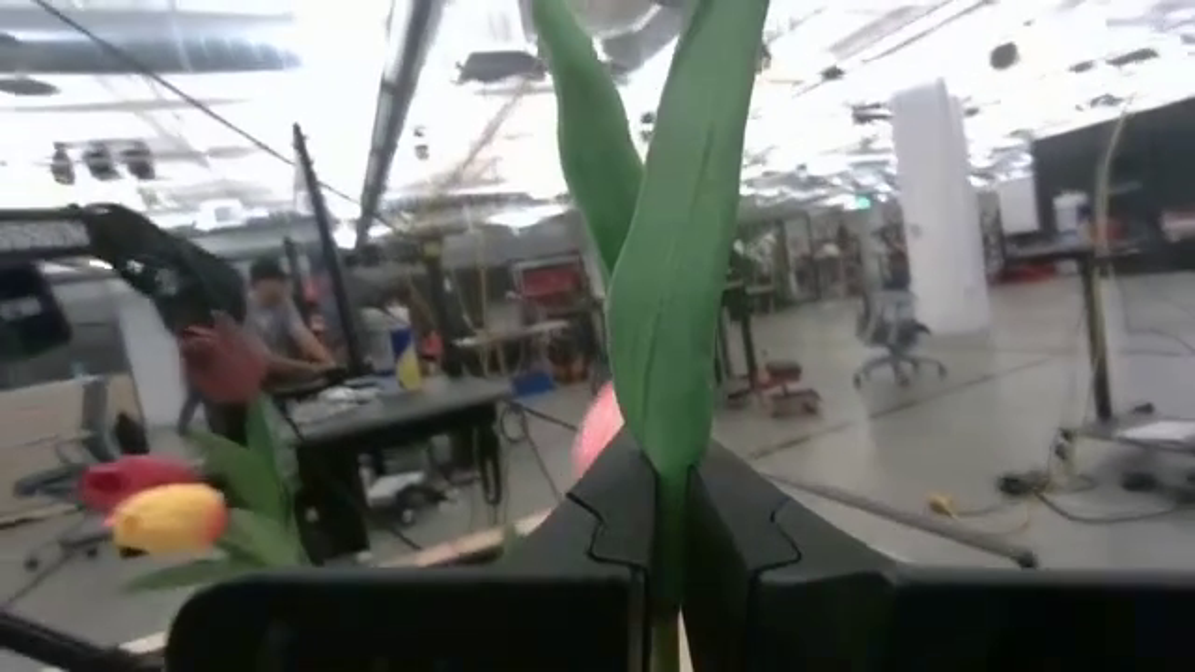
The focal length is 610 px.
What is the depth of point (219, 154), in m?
4.06
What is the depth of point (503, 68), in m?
3.84
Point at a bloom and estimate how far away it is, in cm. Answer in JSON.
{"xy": [172, 519], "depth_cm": 25.9}
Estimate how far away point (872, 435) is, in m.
3.50
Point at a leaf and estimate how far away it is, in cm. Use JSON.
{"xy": [604, 208], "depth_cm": 10.2}
